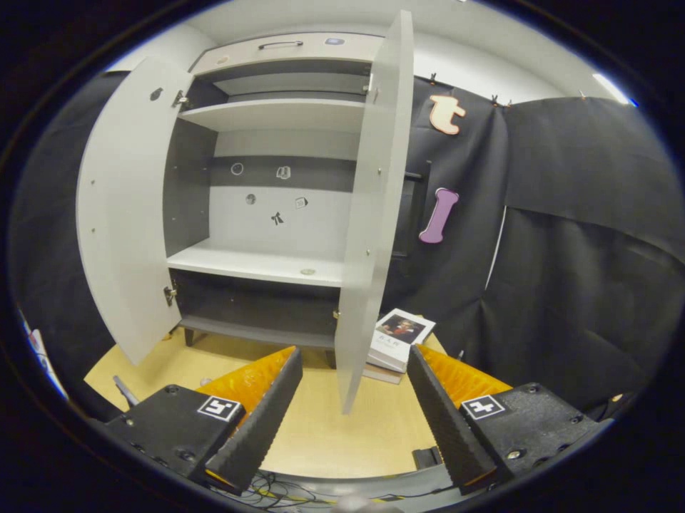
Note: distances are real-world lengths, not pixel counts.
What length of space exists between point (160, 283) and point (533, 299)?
137.0cm

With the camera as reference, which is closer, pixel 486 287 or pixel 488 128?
pixel 488 128

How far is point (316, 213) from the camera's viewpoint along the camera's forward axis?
27.56 inches

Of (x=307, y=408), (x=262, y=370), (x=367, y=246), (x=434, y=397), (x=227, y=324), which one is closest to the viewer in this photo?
(x=434, y=397)

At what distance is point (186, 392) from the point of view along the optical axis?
66 mm

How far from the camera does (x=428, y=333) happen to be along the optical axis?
2.244 feet

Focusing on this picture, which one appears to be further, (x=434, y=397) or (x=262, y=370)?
(x=262, y=370)

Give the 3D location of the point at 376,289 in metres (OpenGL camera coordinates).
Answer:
(0.036, -0.040, -0.237)

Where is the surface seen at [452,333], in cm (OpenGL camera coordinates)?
(64.7, -51.0, -116.5)

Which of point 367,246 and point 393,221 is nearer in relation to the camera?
point 393,221

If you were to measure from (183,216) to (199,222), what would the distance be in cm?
10.0

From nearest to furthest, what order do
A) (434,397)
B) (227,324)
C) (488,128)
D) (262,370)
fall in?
(434,397) → (262,370) → (227,324) → (488,128)

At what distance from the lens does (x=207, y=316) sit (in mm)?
603

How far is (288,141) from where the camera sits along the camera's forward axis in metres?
0.614

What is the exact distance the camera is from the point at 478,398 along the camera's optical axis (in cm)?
6.5

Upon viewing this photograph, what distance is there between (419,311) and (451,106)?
1.236 meters

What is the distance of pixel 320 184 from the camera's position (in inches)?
26.31

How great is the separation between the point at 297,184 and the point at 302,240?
0.205 meters

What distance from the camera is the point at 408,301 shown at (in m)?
1.124

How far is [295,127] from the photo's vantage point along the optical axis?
0.571 meters

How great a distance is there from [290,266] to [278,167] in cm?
35.6

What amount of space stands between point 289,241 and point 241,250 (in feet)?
0.523

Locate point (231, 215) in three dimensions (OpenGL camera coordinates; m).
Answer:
(-0.372, 0.157, -0.691)
